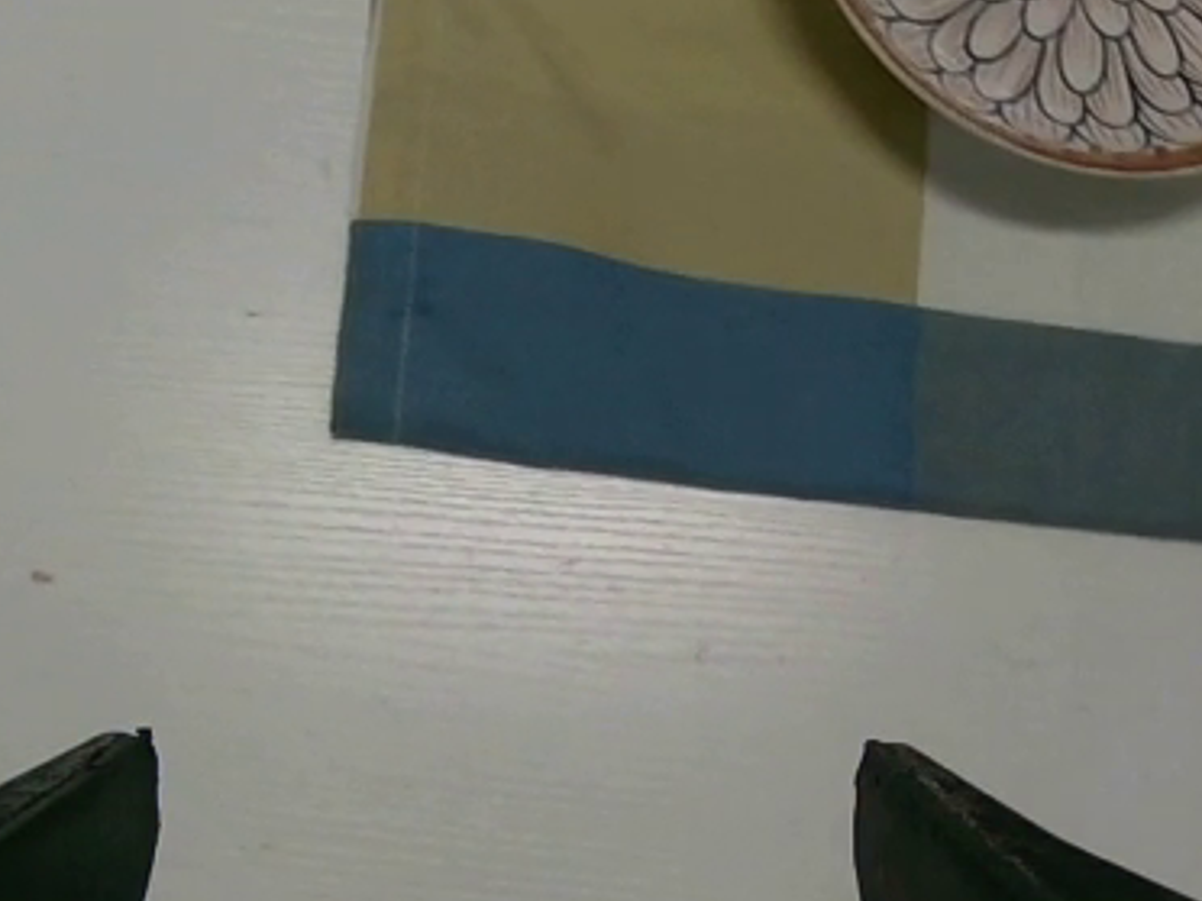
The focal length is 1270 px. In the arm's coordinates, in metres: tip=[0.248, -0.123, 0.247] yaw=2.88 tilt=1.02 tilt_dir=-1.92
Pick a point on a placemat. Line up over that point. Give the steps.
Placemat: at (638, 259)
Where the gripper would land: (428, 782)
Offset right in the picture ≈ 0.063 m
Offset up in the picture ≈ 0.162 m
Picture right, in the arm's axes = (cos(yaw), sin(yaw)) = (cos(2.88), sin(2.88)) = (-0.966, 0.259)
Picture up, in the arm's axes = (-sin(yaw), cos(yaw)) = (-0.259, -0.966)
Move = offset right * picture right + offset up * picture up = 0.063 * (-0.966, 0.259) + 0.162 * (-0.259, -0.966) = (-0.103, -0.140) m
Target = tip + move = (0.248, -0.123) + (-0.103, -0.140) = (0.145, -0.263) m
Length of the move = sqrt((-0.103)^2 + (-0.140)^2) = 0.174 m
Lined up already (within 0.02 m)? 0.174 >= 0.02, so no
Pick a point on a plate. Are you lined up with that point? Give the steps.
Plate: at (1138, 8)
Where the gripper would land: (428, 782)
Offset right in the picture ≈ 0.232 m
Offset up in the picture ≈ 0.255 m
Picture right, in the arm's axes = (cos(yaw), sin(yaw)) = (cos(2.88), sin(2.88)) = (-0.966, 0.259)
Picture up, in the arm's axes = (-sin(yaw), cos(yaw)) = (-0.259, -0.966)
Move = offset right * picture right + offset up * picture up = 0.232 * (-0.966, 0.259) + 0.255 * (-0.259, -0.966) = (-0.290, -0.186) m
Target = tip + move = (0.248, -0.123) + (-0.290, -0.186) = (-0.042, -0.309) m
Length of the move = sqrt((-0.290)^2 + (-0.186)^2) = 0.345 m
Lined up (within 0.02 m)? 0.345 >= 0.02, so no
